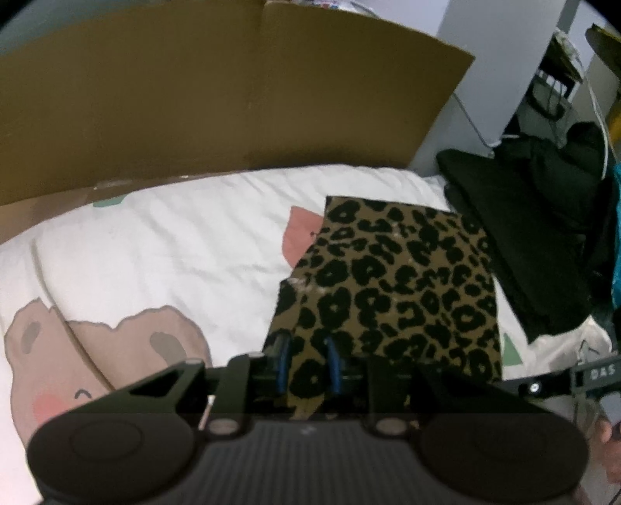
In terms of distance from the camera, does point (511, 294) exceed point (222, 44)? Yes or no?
yes
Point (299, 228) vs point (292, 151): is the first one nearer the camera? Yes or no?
yes
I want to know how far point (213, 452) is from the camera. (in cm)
4.6 cm
